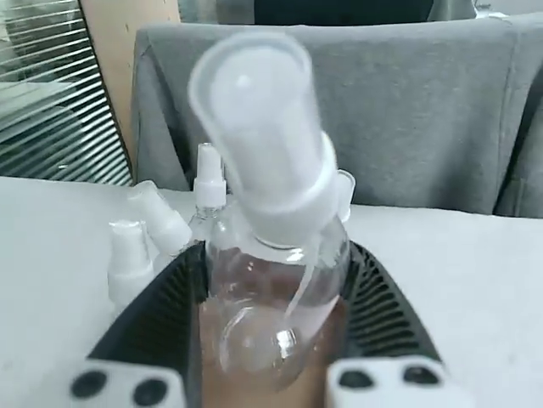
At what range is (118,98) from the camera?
3.566ft

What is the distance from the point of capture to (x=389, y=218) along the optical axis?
1.476 feet

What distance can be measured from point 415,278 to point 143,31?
396 mm

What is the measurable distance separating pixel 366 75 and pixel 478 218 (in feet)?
0.703

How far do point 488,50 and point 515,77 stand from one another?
3.7cm

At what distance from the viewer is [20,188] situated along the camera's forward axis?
1.823 feet

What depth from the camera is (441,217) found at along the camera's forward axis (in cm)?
44.9

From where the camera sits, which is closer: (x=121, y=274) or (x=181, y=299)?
(x=181, y=299)

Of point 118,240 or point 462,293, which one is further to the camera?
point 462,293

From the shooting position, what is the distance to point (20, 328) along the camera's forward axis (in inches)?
13.07

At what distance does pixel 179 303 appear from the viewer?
101 millimetres

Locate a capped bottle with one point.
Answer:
(271,264)

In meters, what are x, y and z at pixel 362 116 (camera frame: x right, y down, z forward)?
(0.086, -0.091, 0.394)

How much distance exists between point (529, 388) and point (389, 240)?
0.183m

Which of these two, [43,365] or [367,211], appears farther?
[367,211]

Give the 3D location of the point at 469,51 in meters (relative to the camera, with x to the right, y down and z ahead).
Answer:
(0.176, -0.142, 0.357)

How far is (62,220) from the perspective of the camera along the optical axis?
1.571 feet

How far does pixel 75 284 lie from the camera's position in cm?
37.9
